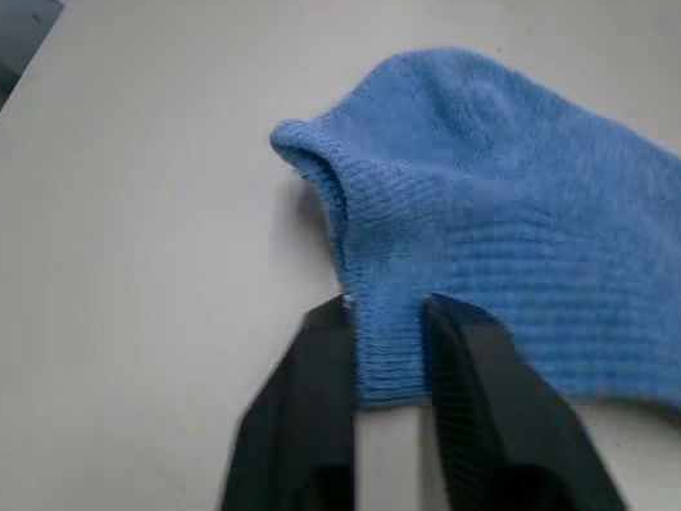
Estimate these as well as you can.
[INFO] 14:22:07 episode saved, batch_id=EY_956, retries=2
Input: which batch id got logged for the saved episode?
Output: EY_956
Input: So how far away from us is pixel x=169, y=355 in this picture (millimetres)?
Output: approximately 94mm
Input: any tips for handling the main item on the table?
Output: It's soft and stretchy, so pinch it firmly by the ribbed edge and move slowly so it doesn't snag or slip.
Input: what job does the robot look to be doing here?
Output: It looks to be picking up or moving a piece of knitted clothing on a pale tabletop.
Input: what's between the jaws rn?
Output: edge of a blue knitted sock-like item
